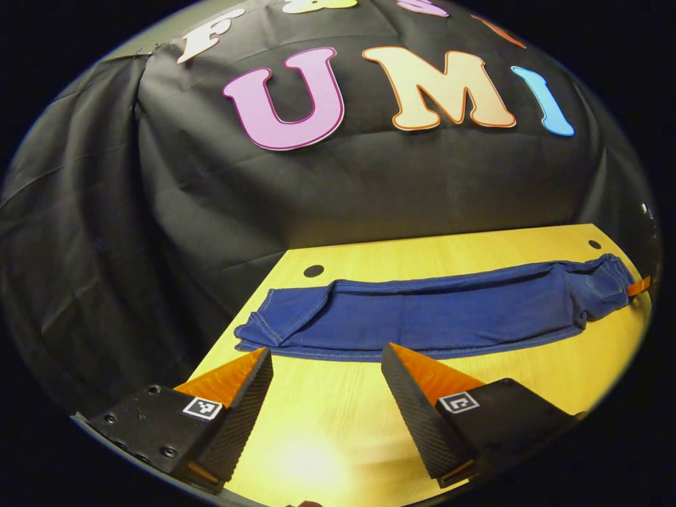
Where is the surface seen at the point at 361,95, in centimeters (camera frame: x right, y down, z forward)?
(5.9, -39.1, 37.5)

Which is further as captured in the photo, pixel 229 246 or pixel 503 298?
pixel 229 246

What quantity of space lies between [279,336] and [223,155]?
0.535 meters

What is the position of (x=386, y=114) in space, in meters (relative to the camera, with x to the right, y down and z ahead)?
(0.113, -0.345, 0.398)

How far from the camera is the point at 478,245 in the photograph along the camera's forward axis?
49.2 centimetres

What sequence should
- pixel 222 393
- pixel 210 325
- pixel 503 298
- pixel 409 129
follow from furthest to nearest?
pixel 210 325 > pixel 409 129 > pixel 503 298 > pixel 222 393

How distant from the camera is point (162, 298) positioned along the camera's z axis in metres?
0.606

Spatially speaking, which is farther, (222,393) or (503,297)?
(503,297)

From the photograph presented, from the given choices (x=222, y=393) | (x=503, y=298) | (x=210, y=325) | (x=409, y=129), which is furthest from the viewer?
(x=210, y=325)

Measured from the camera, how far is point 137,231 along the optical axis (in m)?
0.527

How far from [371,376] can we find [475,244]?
438mm

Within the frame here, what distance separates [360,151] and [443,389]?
51.3cm

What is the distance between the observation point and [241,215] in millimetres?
614

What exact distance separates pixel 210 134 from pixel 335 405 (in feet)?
2.401

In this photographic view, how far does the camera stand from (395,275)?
483mm

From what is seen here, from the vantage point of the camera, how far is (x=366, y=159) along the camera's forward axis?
476 millimetres

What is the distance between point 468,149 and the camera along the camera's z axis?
39.8 cm

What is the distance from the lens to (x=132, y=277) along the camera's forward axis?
1.600 feet

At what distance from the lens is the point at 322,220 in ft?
1.972

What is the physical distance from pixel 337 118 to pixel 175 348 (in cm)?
96.3

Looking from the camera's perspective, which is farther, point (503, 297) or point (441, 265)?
point (441, 265)

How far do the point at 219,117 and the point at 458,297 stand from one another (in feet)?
2.384

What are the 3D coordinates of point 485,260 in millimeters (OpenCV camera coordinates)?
(336, 17, 434)
